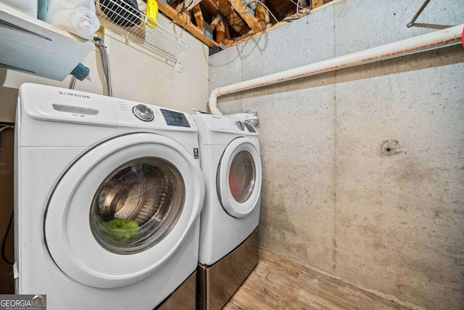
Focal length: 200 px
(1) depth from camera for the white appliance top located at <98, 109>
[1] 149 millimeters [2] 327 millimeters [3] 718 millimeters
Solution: 3
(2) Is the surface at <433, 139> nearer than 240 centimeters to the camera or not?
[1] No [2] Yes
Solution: 2
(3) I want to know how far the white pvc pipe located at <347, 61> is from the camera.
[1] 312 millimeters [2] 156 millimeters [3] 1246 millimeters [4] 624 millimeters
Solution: 3
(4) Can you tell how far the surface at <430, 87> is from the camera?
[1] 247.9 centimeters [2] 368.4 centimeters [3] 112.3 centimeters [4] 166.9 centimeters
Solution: 3
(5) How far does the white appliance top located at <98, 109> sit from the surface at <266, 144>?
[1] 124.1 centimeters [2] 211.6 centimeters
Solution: 1
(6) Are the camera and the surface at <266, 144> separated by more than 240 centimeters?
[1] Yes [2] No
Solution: 2
